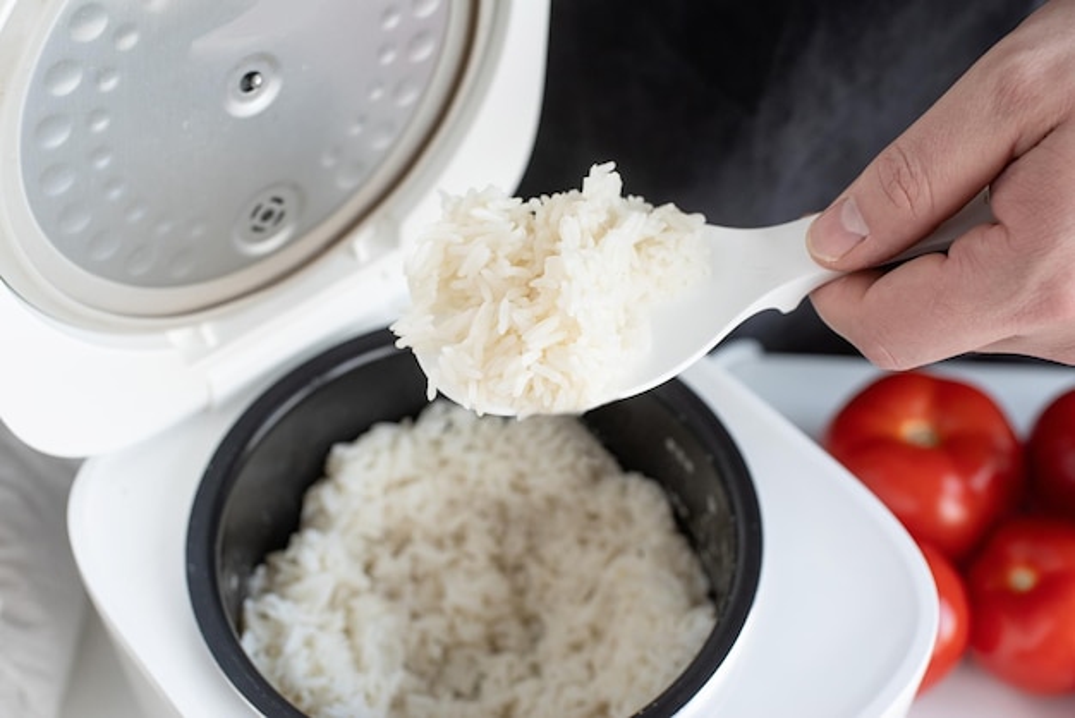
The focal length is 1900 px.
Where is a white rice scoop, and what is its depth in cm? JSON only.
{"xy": [742, 296], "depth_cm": 51.2}
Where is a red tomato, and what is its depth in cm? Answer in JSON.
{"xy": [931, 456], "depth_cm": 65.0}
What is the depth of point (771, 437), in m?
0.572
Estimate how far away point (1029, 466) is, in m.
0.682
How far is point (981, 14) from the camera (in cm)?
60.8
